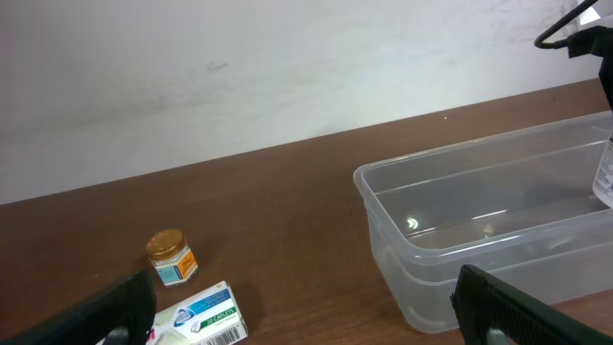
If the gripper were to line up with the jar, would it shift left or right? Answer in JSON. Answer: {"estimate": "left"}
quick check: the container at (484, 202) left or right of the tool tip
Answer in JSON. Answer: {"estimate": "right"}
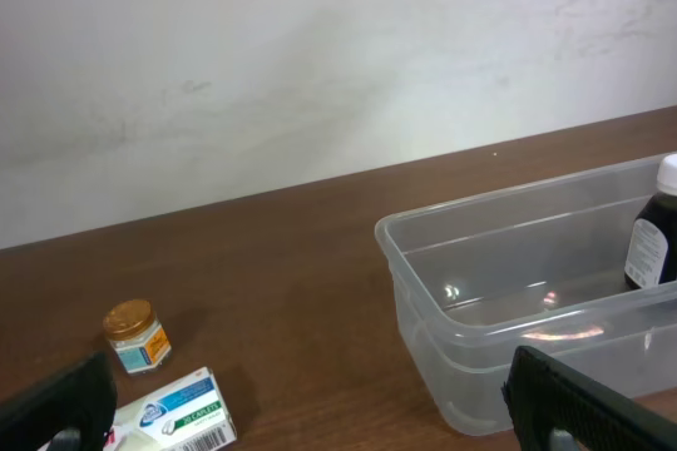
If the gripper were to line up with the container at (507, 257), would it shift left or right? Answer in JSON. Answer: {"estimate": "right"}
quick check: the jar left or right of the tool tip
Answer in JSON. Answer: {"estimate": "left"}
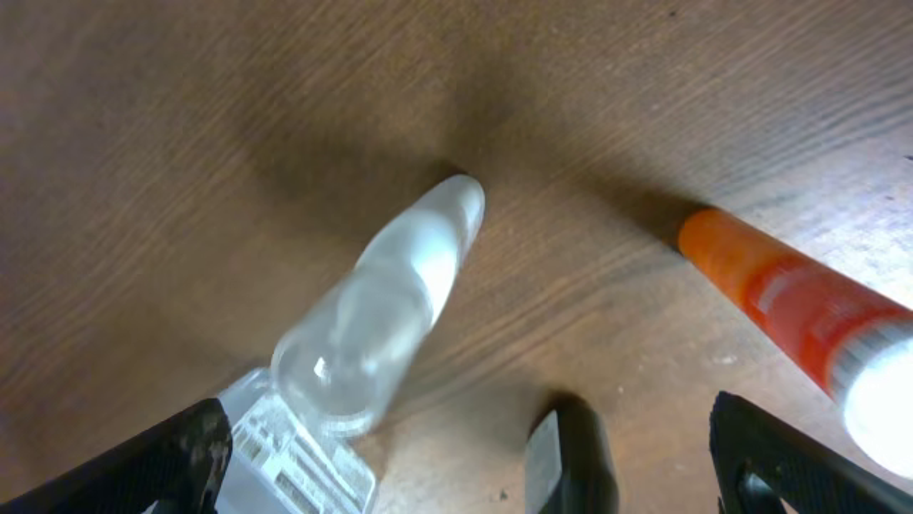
If the gripper were to line up with the white bottle at (344, 354), would it shift left or right? Answer in JSON. Answer: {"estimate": "left"}
quick check: the orange tube left or right of the tool tip
Answer in JSON. Answer: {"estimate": "right"}
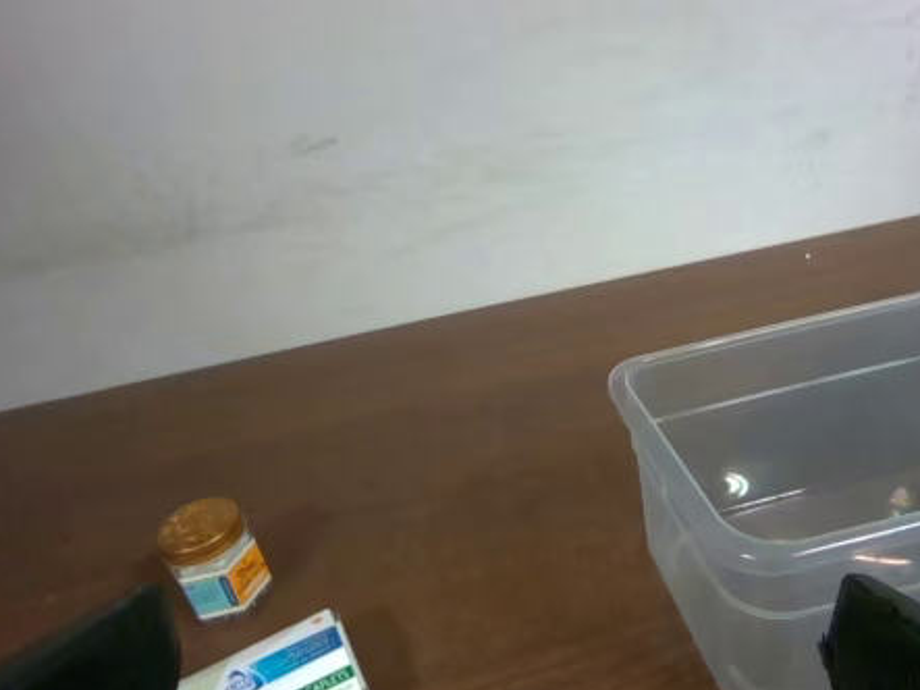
If the gripper were to line up with the jar, would it shift left or right? Answer in JSON. Answer: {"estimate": "left"}
quick check: the container at (891, 439) left or right of the tool tip
Answer in JSON. Answer: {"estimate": "right"}
